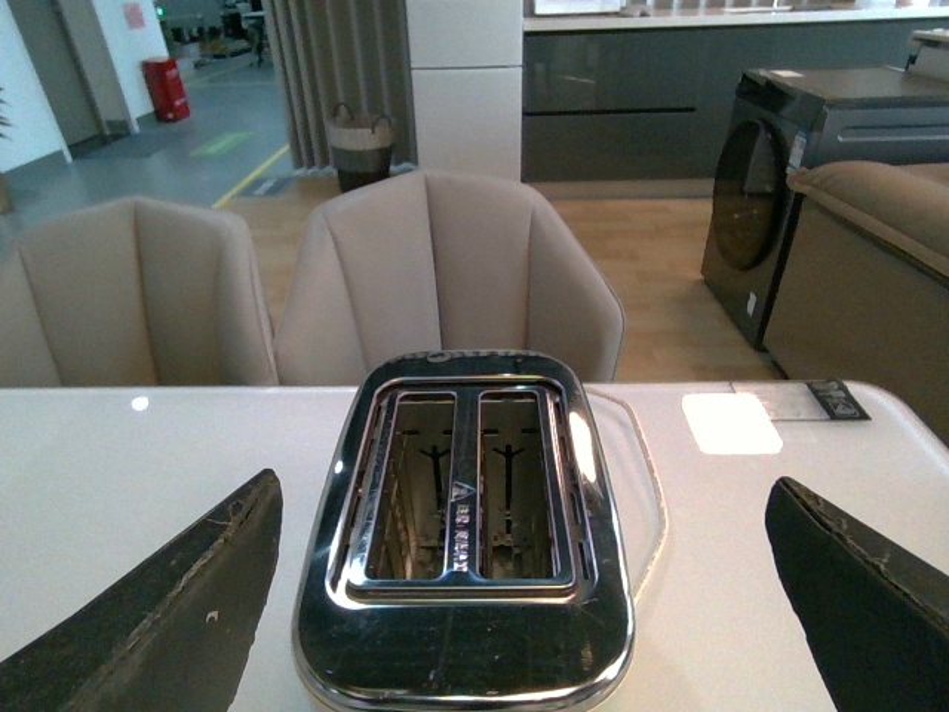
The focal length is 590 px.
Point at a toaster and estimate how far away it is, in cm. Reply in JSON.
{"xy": [458, 662], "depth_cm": 23.1}
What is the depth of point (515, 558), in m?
0.466
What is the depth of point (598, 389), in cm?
70.8
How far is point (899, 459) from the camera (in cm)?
60.2
